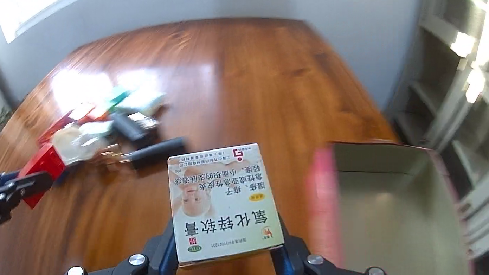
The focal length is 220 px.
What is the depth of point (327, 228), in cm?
14.8
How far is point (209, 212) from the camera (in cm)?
8.9
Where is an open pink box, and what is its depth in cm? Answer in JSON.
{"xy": [395, 204], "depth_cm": 19.2}
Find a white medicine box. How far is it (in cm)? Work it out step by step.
Location: (224, 200)
Opposite edges: (171, 212), (272, 194)
Apparent size = √((272 − 171)² + (212 − 194)²) = 103 px
True size ≈ 4.4 cm
Depth = focal length × true size ÷ apparent size = 220 × 4.4 ÷ 103 = 9.4 cm
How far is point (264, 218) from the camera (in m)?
0.088
